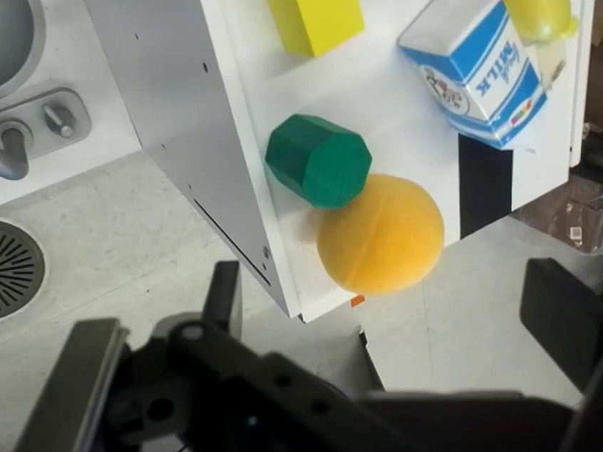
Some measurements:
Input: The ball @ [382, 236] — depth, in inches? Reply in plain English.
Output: The ball @ [382, 236] is at a depth of 10 inches.
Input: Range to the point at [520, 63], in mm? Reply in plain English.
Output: From where the picture was taken, the point at [520, 63] is about 273 millimetres away.
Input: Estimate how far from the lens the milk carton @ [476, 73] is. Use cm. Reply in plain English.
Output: The milk carton @ [476, 73] lies at roughly 26 centimetres from the camera.
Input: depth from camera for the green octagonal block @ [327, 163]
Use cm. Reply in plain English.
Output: In this image, the depth of the green octagonal block @ [327, 163] is roughly 24 centimetres.
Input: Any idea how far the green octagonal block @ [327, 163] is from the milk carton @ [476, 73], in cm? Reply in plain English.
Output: Measured in 3D, the distance from the green octagonal block @ [327, 163] to the milk carton @ [476, 73] is 9 centimetres.
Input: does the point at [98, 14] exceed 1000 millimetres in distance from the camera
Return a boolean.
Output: false
